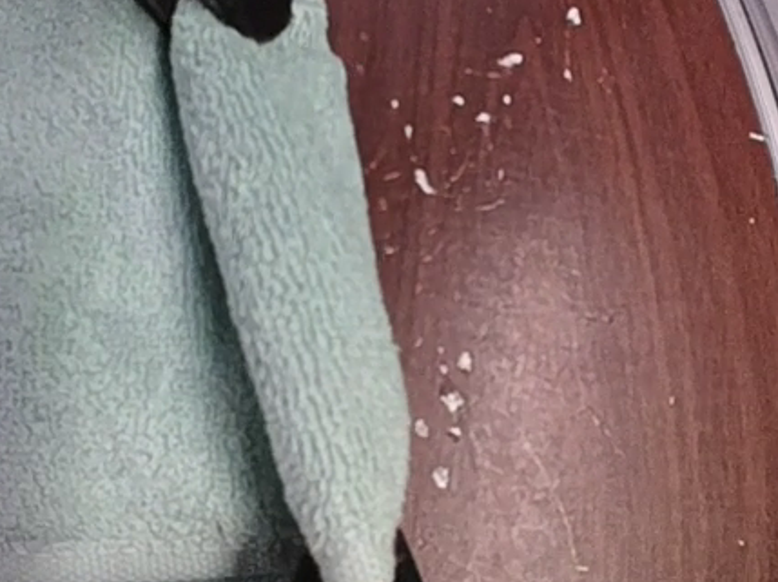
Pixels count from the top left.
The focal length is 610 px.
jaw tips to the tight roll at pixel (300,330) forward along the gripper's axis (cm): 0.9
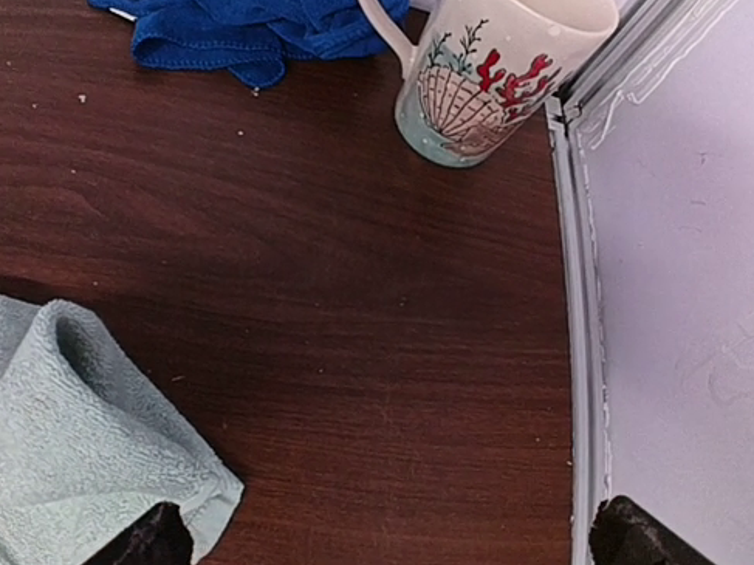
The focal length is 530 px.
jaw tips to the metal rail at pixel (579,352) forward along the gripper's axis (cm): 20.3
